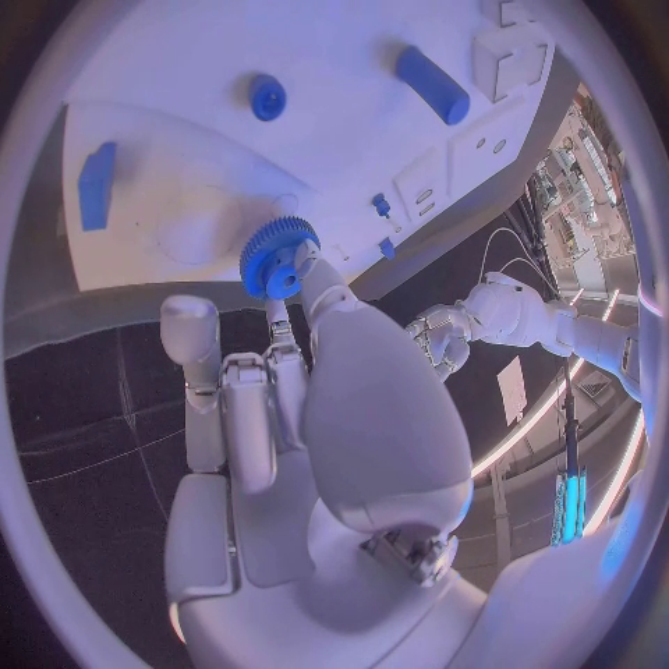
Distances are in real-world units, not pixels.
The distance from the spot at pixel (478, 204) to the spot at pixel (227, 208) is eighteen inches.
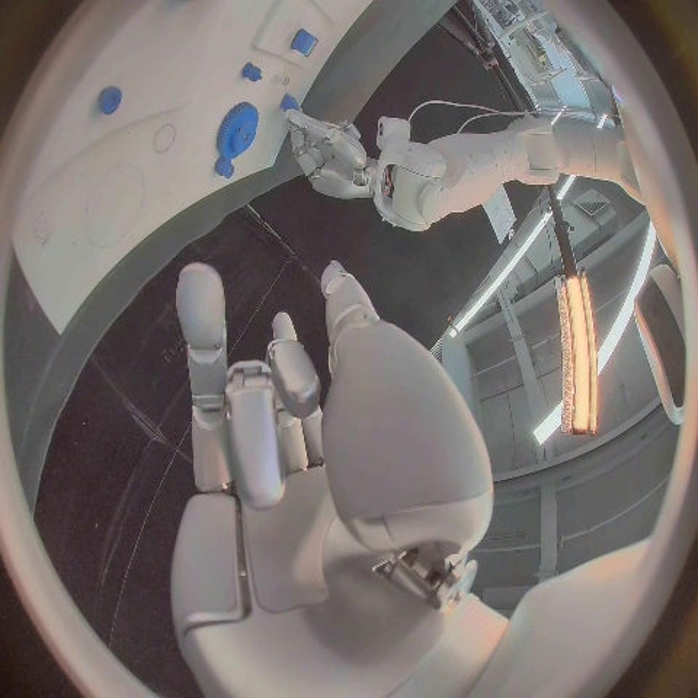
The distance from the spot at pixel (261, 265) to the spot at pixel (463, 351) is one hundred four inches.
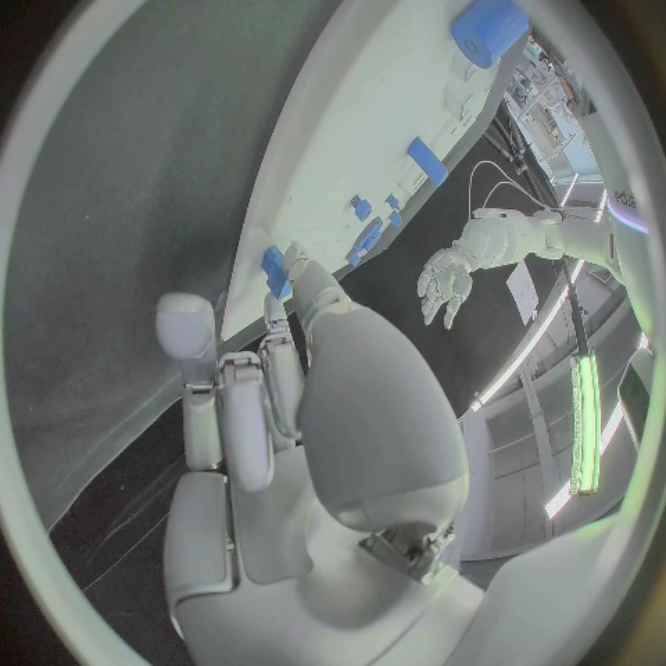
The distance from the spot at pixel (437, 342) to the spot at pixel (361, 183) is forty-four inches.
